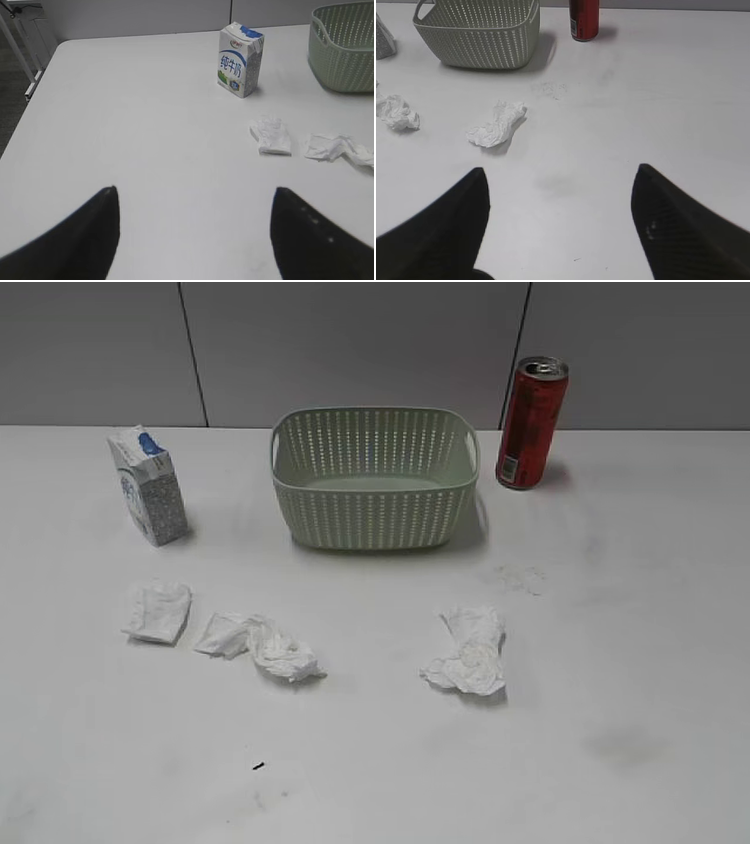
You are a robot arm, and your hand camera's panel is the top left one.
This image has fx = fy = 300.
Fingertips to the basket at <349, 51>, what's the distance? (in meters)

approximately 0.444 metres

